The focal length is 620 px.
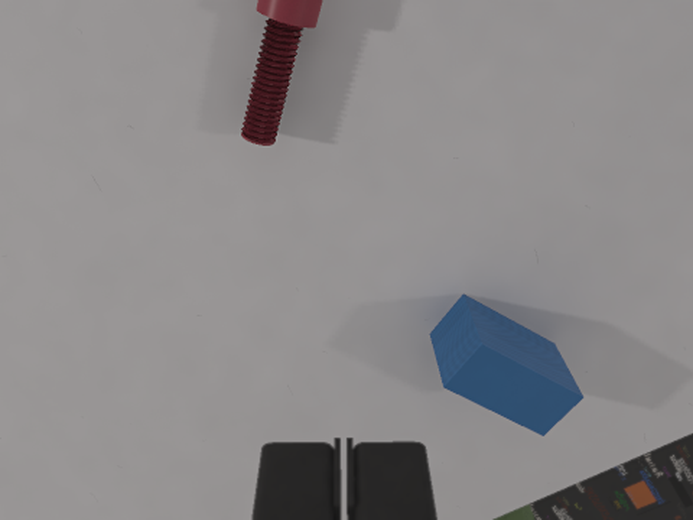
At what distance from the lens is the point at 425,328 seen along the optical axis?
16.88 inches

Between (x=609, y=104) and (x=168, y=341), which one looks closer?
(x=609, y=104)

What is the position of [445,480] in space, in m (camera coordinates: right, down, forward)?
(0.079, 0.177, 0.503)

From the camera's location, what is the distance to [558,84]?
0.35 meters

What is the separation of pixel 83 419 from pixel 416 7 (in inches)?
14.38

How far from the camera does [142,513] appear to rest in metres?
0.51

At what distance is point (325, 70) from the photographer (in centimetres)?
34.1

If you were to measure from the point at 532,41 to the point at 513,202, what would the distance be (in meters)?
0.10

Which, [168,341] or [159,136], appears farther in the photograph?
[168,341]

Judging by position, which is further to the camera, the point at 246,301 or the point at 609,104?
the point at 246,301

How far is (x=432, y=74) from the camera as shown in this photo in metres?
0.34

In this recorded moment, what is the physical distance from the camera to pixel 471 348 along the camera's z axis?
1.233 feet

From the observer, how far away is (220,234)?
388mm

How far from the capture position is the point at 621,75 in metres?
0.35

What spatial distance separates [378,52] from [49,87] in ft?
0.59

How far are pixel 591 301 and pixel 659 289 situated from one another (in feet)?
0.15

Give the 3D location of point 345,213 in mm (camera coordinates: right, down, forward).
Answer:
(-1, -29, 384)
